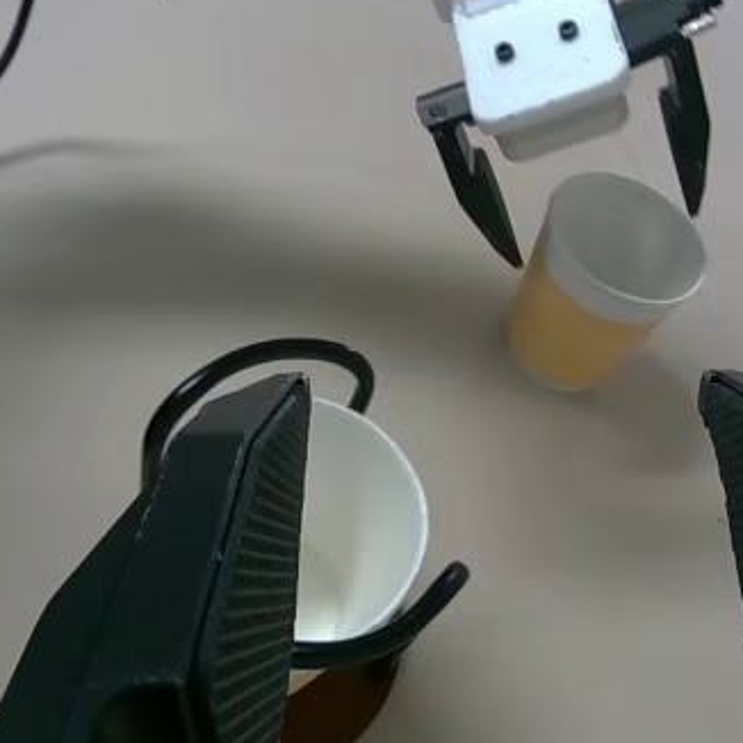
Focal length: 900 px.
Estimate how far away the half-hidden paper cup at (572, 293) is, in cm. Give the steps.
Physical span ~ 9.7 cm
Opposite edges: (512, 354), (667, 199)
Apparent span = sqrt((667 - 512)**2 + (354 - 199)**2) = 219 px
Distance from the camera = focal length * physical span / apparent span = 900 * 9.7 / 219 = 39.9 cm
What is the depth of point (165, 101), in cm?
46.3
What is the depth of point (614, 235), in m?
0.40
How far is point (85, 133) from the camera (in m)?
0.44
